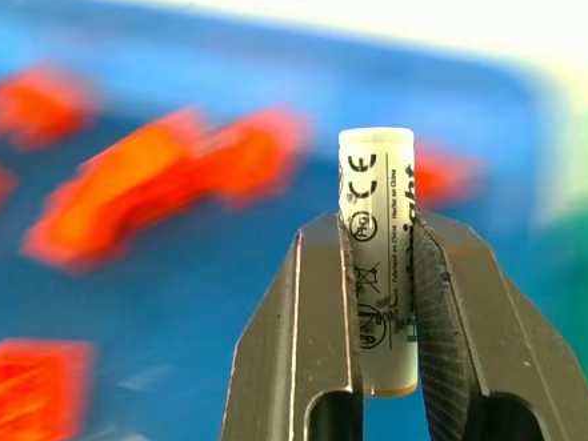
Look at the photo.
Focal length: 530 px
Operator: Of the two, the spot at column 247, row 139 and the small silver-grey battery at column 376, row 267, which is closest to the camera?
Robot: The small silver-grey battery at column 376, row 267
Operator: Tell me the distance between the spot at column 96, row 356 and the small silver-grey battery at column 376, row 267.
Robot: 12 cm
Operator: What depth would a depth sensor at the camera report for the spot at column 523, row 340?
Robot: 6 cm
Operator: Find the depth of the spot at column 184, row 151.
Robot: 20 cm
Operator: What's the depth to the spot at column 456, row 435?
Robot: 6 cm
